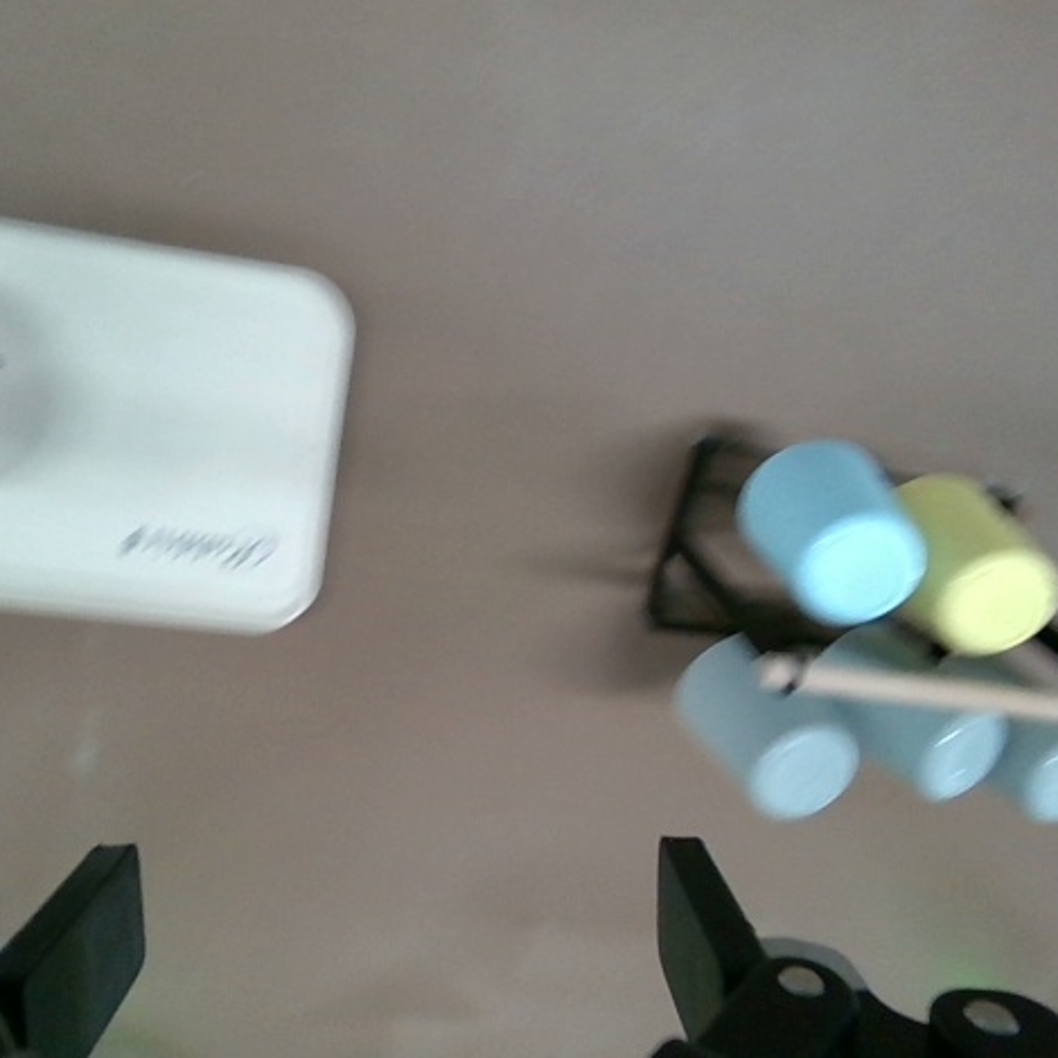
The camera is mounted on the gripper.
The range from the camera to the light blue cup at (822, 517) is 41.5 centimetres.
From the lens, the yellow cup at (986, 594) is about 42.1 centimetres away.
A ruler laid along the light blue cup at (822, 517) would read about 10.0 centimetres.
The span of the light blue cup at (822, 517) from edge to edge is 6.7 centimetres.
